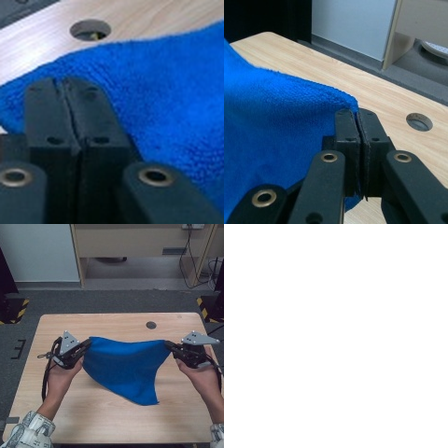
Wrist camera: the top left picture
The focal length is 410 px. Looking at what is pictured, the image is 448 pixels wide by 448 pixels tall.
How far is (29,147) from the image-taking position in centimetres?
7.8

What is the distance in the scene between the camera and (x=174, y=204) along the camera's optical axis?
0.069 meters

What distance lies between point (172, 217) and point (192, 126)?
0.059m

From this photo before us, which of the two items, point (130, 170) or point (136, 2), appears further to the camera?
point (136, 2)

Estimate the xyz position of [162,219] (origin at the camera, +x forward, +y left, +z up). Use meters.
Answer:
(0.066, -0.007, -0.016)

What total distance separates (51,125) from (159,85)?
0.056 meters

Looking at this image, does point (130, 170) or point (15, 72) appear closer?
point (130, 170)

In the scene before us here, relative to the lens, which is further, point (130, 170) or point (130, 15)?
point (130, 15)

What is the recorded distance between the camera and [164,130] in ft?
0.392

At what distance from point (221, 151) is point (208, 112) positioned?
0.018m

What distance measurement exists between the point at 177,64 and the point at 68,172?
3.05 inches

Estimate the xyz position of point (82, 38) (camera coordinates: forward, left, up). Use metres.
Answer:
(0.486, 0.036, 0.087)

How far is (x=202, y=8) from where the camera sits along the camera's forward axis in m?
0.538

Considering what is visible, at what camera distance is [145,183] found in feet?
0.243

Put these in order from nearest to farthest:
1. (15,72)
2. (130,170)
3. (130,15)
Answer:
1. (130,170)
2. (15,72)
3. (130,15)

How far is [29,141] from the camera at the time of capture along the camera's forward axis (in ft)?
0.261

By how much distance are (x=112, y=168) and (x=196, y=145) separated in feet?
0.137

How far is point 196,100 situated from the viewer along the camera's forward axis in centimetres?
13.3

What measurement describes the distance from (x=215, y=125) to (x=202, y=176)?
16mm

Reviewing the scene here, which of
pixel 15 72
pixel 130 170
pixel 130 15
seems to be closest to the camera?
pixel 130 170

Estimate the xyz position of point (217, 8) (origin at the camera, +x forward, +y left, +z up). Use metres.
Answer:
(0.538, -0.126, 0.129)

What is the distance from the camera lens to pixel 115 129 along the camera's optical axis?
88mm

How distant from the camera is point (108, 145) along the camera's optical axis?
0.081 meters
